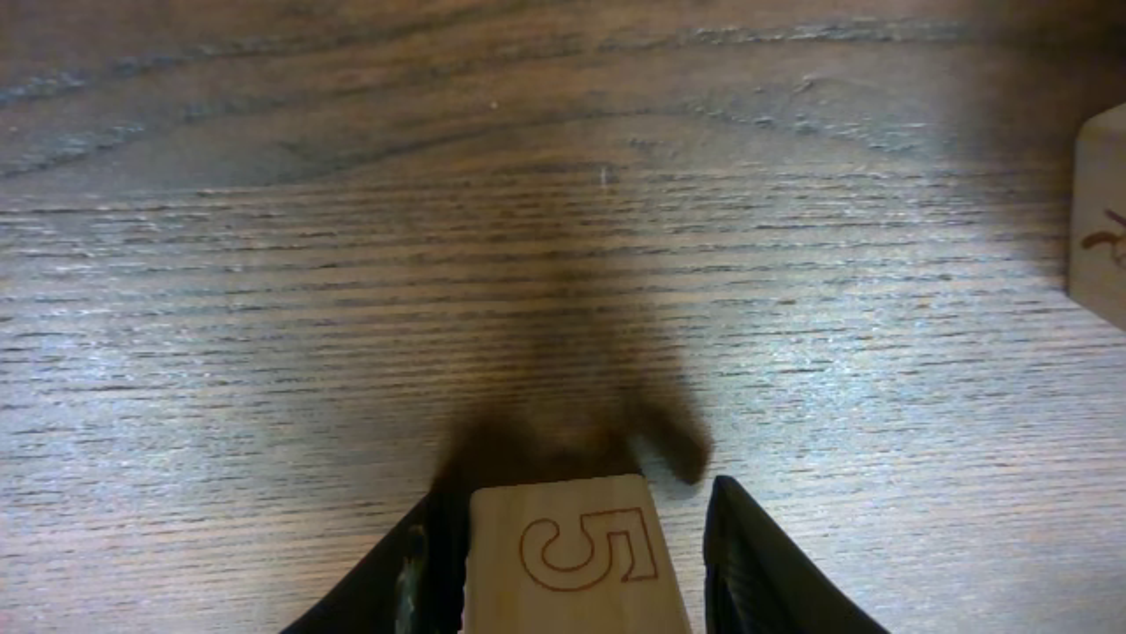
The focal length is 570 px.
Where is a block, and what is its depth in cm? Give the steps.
Position in the image: (569, 573)
Endpoints: (470, 554), (667, 554)
Span in the image = 667 - 470 = 197 px
Real span ≈ 2.9 cm
Distance from the camera = focal length · real span / span in the image = 570 · 2.9 / 197 = 8.4 cm
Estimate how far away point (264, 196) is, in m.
0.065
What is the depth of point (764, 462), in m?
0.098
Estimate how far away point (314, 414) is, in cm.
8.3
